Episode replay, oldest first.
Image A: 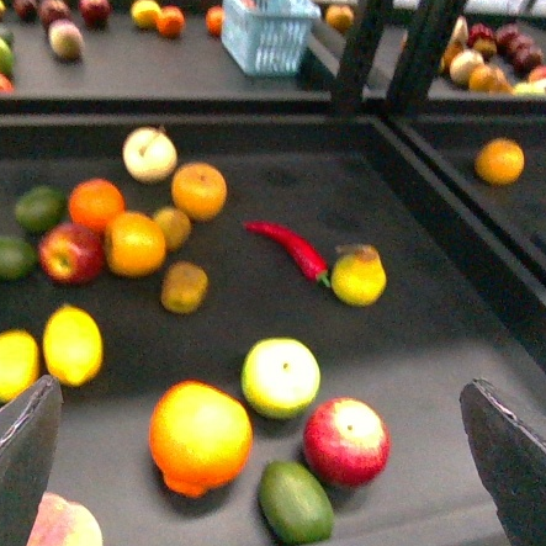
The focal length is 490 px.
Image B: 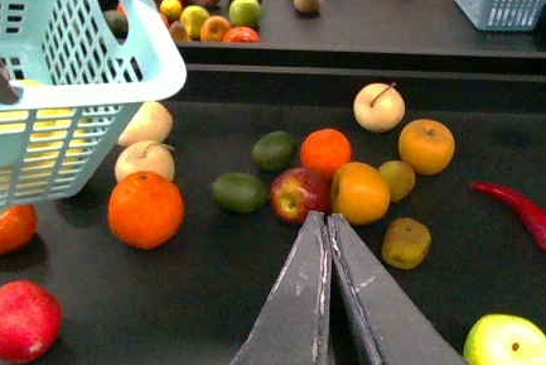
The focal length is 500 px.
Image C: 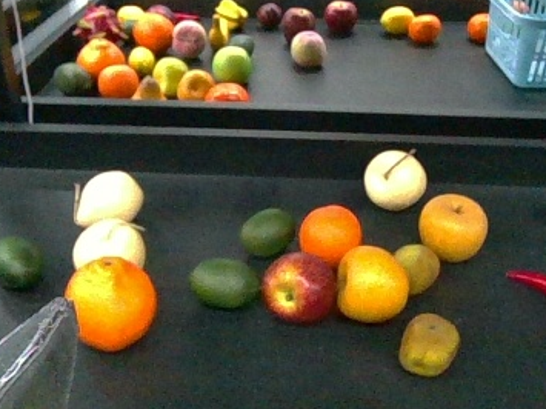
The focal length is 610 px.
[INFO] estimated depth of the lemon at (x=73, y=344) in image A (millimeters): 522
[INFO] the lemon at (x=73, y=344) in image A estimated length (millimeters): 92
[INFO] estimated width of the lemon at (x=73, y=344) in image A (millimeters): 64
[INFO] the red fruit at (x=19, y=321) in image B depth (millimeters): 499
